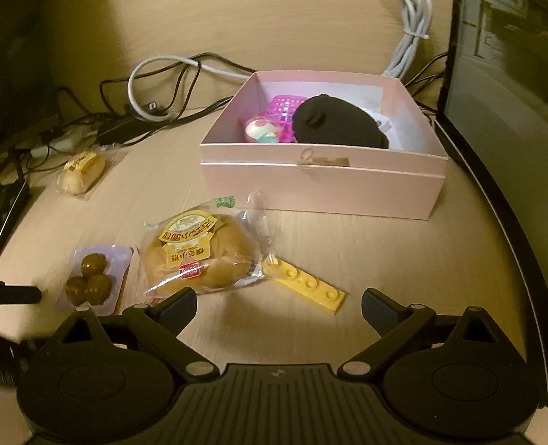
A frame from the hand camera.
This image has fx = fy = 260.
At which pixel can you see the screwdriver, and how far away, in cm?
No screwdriver in view

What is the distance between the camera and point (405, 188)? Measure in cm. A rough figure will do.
20cm

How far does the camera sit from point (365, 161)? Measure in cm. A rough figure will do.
19cm

